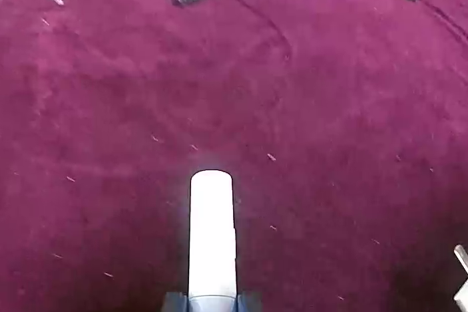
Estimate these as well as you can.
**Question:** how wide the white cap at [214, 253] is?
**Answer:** 1.3 cm

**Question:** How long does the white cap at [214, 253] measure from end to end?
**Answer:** 4.0 cm

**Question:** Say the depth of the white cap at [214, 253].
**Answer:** 12.1 cm

